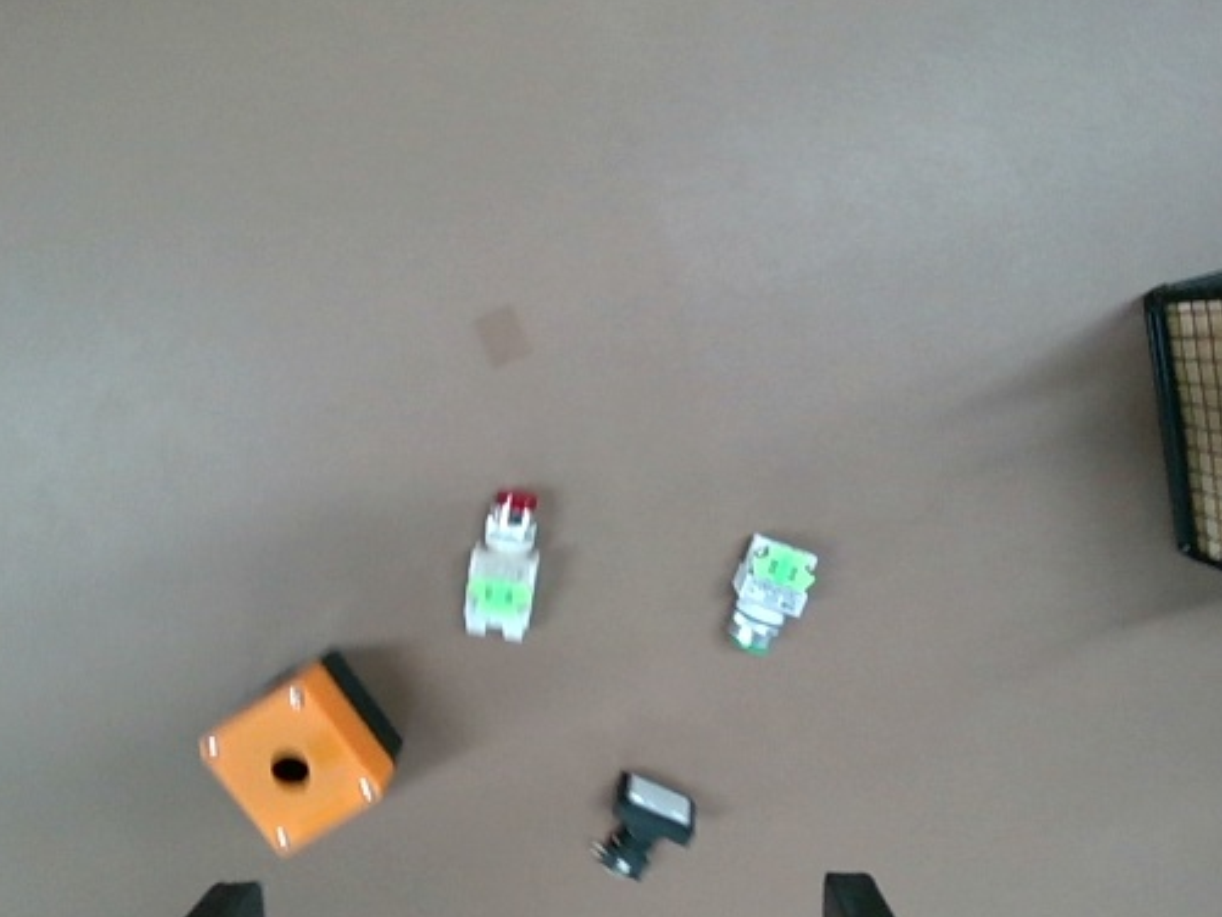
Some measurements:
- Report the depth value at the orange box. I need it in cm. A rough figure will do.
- About 51 cm.
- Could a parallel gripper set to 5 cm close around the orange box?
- Nope.
